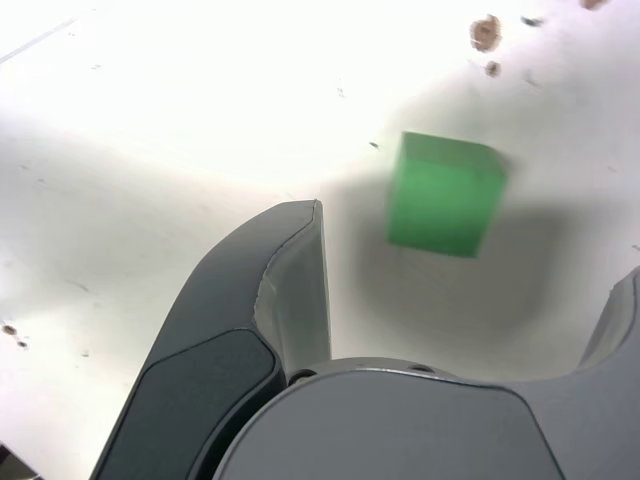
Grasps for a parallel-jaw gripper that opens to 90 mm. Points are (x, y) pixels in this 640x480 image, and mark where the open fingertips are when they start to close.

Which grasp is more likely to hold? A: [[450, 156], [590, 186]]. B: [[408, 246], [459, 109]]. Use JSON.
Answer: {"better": "B", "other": "finger_hits_object"}

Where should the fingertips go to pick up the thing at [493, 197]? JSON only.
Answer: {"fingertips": [[369, 171], [501, 199]]}

